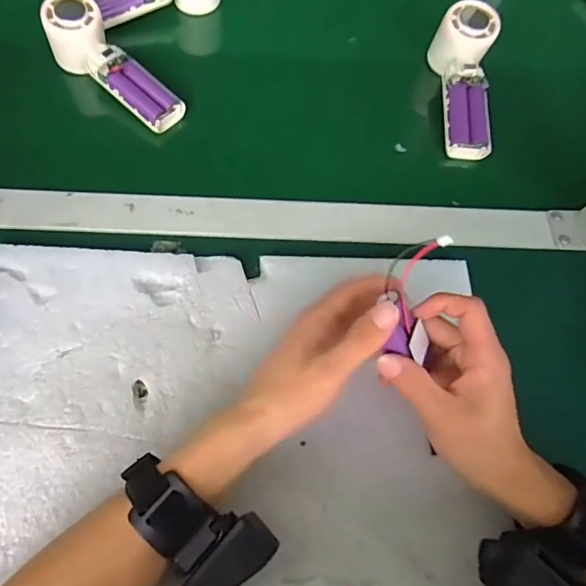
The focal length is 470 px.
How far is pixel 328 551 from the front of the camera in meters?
0.320

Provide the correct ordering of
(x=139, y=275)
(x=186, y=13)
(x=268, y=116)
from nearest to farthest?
1. (x=139, y=275)
2. (x=186, y=13)
3. (x=268, y=116)

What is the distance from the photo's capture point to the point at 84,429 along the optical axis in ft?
1.077

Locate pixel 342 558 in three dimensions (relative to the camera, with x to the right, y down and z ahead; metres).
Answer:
(0.031, 0.175, 0.319)

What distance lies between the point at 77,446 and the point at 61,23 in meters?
0.392

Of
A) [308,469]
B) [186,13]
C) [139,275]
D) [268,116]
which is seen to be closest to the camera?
[308,469]

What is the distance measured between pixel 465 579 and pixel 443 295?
18.8cm

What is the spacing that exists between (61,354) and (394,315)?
0.247 metres

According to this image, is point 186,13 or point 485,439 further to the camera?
point 186,13

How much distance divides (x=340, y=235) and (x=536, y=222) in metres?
0.181

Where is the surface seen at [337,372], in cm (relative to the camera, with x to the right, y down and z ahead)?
(2.5, 4.6, 28.1)

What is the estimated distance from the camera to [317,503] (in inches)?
13.10

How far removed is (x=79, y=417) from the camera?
13.01 inches

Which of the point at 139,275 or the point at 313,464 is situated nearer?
the point at 313,464

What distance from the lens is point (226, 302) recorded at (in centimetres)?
37.9

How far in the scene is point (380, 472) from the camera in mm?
346

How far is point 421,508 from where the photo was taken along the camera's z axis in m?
0.341

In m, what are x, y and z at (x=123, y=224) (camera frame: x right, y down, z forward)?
(-0.153, -0.062, 0.411)

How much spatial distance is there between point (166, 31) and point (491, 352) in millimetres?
507

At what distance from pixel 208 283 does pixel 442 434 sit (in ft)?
0.671

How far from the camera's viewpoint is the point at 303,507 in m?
0.330

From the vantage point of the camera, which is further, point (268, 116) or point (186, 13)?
point (268, 116)

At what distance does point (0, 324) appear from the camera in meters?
0.350
